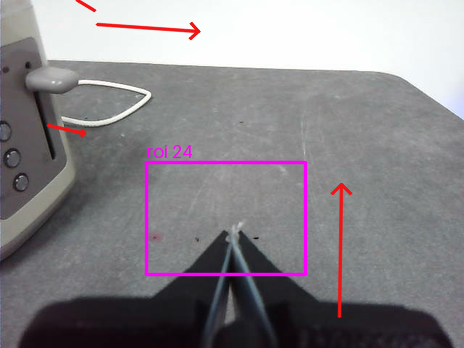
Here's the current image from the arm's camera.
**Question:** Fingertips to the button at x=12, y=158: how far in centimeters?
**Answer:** 19.1 cm

